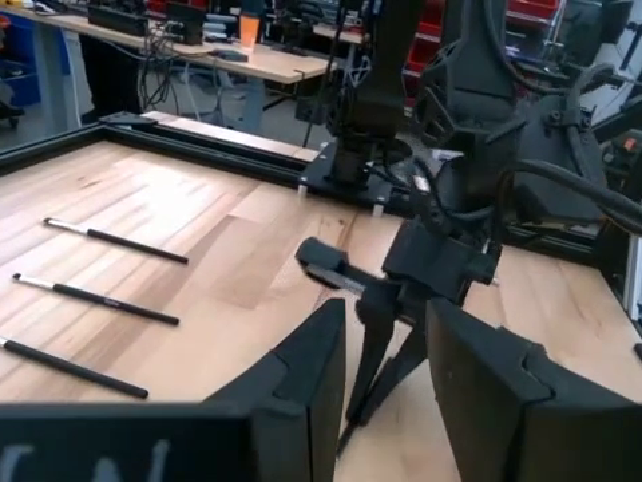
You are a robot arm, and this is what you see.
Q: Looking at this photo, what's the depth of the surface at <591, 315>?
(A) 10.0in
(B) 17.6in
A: (B)
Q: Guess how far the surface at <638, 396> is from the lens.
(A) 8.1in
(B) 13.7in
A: (B)
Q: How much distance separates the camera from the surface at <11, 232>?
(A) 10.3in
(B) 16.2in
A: (B)
